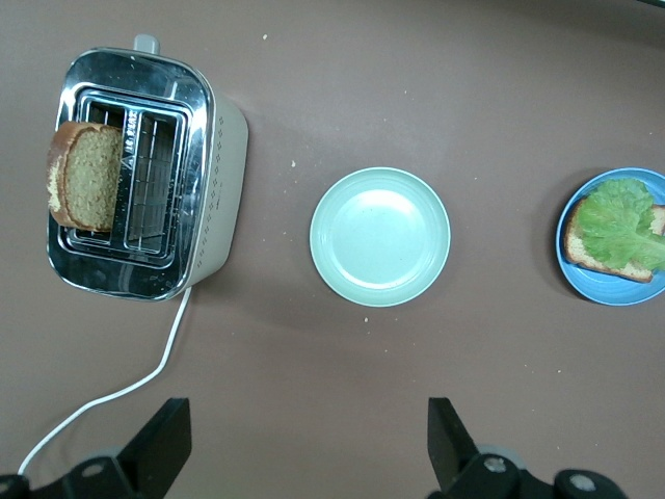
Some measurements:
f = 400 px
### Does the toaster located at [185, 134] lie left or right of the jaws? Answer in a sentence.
To center on the toaster located at [185, 134], the arm must translate left.

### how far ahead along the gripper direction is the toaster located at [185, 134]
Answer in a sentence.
The remaining forward travel before the fingers are even with the toaster located at [185, 134] is 24.7 cm.

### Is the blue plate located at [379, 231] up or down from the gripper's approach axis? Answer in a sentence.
In gripper coordinates, pointing straight at the blue plate located at [379, 231] requires the gripper to move up.

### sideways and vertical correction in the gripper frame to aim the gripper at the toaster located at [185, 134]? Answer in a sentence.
In gripper coordinates, pointing the fingers straight at the toaster located at [185, 134] calls for a shift of 13.9 cm to the left and 15.9 cm up.

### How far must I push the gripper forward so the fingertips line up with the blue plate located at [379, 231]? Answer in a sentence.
The forward distance from the fingertips along the gripper's pointing direction to the blue plate located at [379, 231] is 42.8 cm.

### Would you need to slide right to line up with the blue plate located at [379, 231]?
Yes

